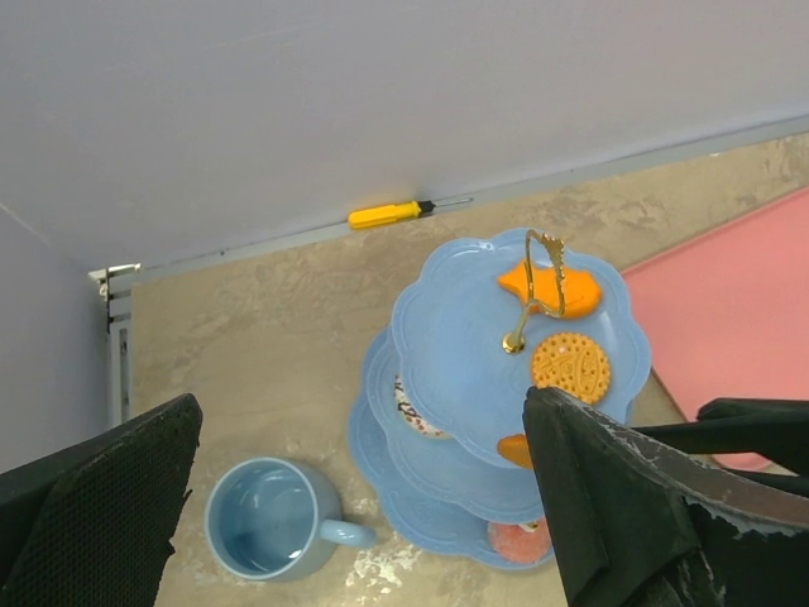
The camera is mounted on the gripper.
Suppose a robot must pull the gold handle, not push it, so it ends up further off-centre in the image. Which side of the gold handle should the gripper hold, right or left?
Right
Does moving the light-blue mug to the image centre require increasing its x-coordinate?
Yes
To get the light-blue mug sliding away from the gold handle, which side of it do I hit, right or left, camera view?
Right
